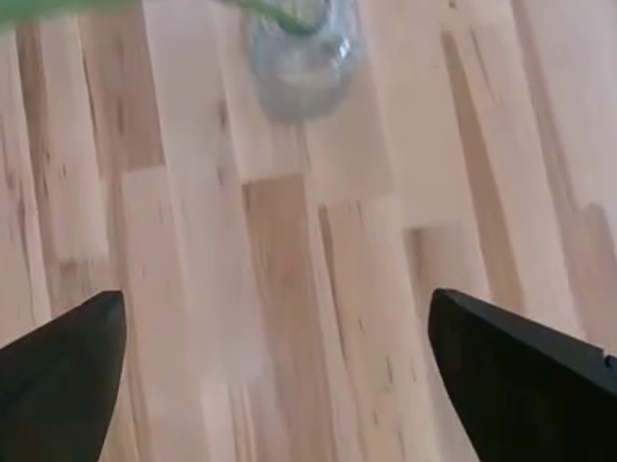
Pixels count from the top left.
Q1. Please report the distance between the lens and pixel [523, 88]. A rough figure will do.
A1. 13 inches

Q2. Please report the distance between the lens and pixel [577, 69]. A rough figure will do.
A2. 13 inches

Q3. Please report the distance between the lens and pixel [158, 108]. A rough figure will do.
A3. 13 inches

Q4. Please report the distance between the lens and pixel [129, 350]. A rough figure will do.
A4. 13 inches

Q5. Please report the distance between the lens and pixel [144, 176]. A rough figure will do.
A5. 13 inches

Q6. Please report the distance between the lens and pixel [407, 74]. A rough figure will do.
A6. 13 inches

